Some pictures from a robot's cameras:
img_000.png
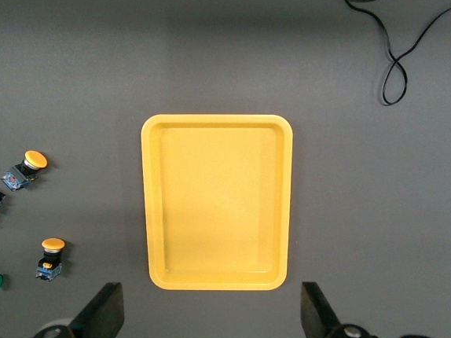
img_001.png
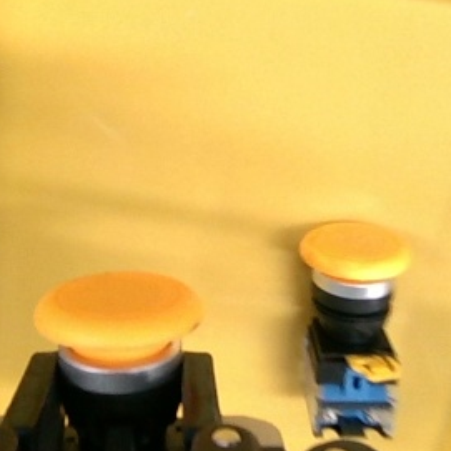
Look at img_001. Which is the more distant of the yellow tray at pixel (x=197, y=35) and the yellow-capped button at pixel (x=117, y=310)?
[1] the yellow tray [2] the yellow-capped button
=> 1
